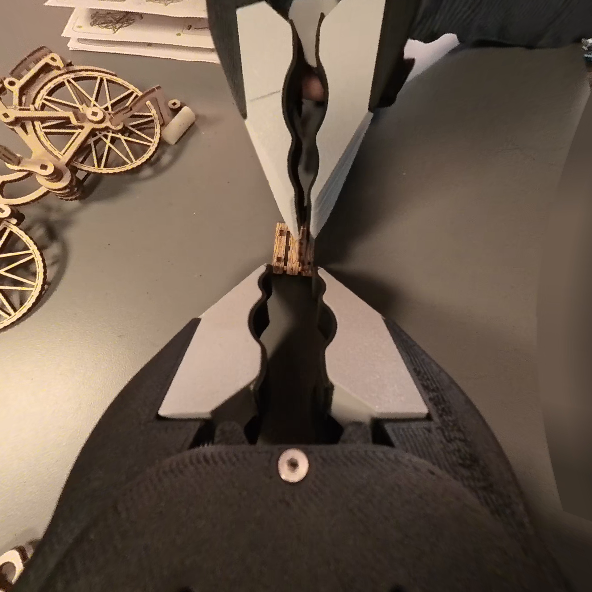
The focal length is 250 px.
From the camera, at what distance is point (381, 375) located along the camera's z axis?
2.89 inches

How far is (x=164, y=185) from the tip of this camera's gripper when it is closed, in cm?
10.8

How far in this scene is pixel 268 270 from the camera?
129mm

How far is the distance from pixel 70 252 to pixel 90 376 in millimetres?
77

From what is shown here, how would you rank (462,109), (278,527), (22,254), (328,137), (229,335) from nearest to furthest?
(278,527) < (229,335) < (328,137) < (22,254) < (462,109)

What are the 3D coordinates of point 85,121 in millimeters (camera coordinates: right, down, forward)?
(-126, -105, 149)

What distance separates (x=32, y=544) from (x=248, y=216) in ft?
0.630

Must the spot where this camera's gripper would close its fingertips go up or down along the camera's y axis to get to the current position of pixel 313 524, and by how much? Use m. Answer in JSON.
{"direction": "down", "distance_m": 0.054}

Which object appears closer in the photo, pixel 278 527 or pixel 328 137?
pixel 278 527

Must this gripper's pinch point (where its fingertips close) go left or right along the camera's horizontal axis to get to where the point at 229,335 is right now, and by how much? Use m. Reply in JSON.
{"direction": "left", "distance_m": 0.024}

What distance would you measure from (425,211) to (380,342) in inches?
5.08

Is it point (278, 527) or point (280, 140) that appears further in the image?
point (280, 140)

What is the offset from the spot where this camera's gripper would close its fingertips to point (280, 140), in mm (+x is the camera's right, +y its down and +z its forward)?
(-8, -61, -32)

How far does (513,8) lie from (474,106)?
76 mm

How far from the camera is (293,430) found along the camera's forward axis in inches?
5.09

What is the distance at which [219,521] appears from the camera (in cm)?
4.3

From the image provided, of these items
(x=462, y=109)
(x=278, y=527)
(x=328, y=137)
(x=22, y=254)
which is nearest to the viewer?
(x=278, y=527)

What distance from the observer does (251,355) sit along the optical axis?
0.262 feet

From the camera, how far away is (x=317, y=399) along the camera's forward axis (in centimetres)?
13.4

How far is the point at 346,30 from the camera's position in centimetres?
10.3

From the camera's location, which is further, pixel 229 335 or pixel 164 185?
pixel 164 185

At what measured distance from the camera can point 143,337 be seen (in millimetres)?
139

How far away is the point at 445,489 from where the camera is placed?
0.154 feet

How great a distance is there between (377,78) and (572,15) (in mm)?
251

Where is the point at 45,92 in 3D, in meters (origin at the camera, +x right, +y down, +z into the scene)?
(-0.149, -0.121, 0.148)

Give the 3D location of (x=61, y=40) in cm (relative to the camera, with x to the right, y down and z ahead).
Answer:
(-18.9, -20.5, 20.0)

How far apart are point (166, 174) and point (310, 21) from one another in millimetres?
119
